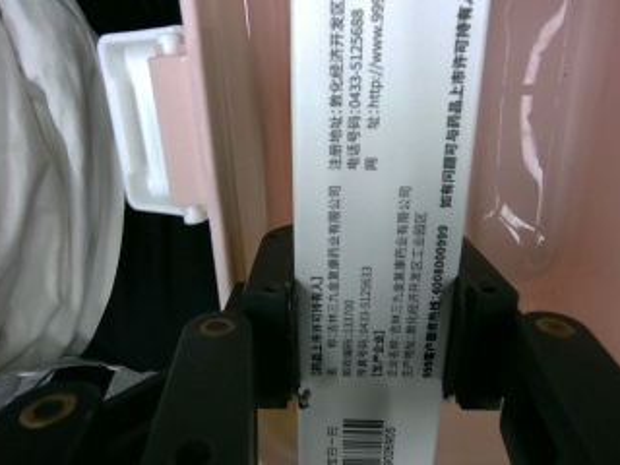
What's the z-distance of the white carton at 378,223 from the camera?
around 0.077 m
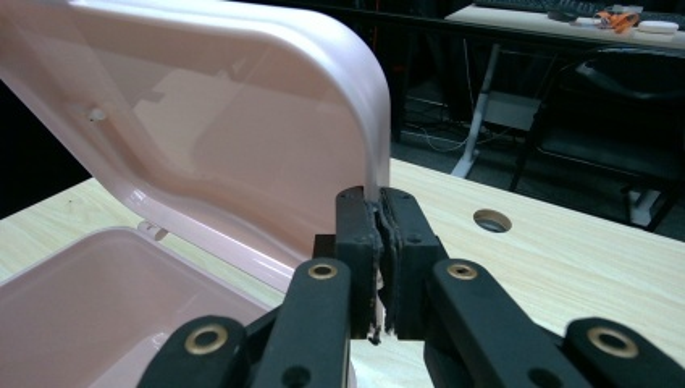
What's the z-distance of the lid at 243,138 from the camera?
around 0.168 m
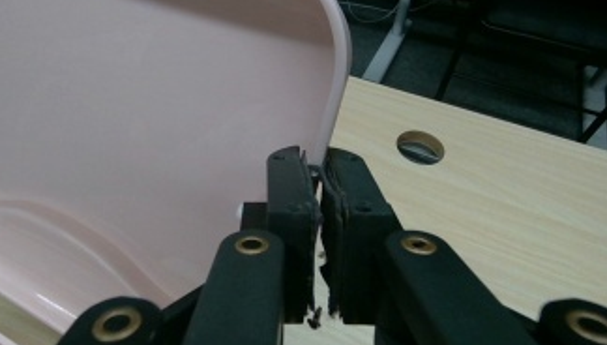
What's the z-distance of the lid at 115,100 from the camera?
around 0.174 m
